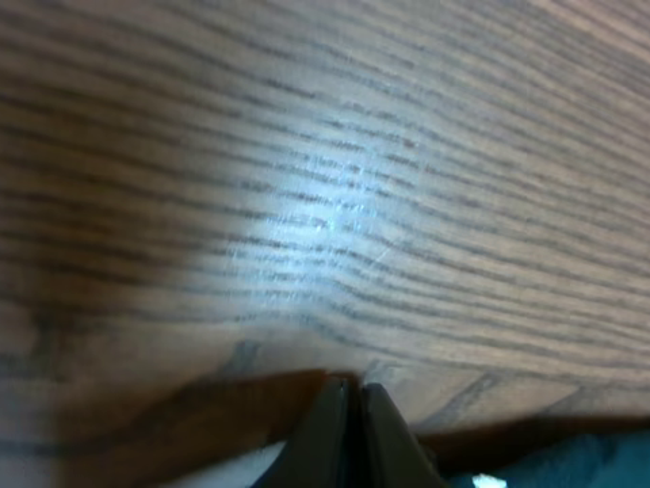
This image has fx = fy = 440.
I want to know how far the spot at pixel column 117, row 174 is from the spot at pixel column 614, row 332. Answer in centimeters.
Approx. 13.2 centimeters
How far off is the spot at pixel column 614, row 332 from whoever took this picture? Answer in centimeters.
Approx. 12.0 centimeters
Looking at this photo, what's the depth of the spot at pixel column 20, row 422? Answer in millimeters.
Approx. 83 millimeters
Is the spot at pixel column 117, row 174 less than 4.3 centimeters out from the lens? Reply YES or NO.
NO
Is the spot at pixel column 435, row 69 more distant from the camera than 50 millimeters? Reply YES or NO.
YES
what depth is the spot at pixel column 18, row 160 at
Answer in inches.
Approx. 3.1 inches
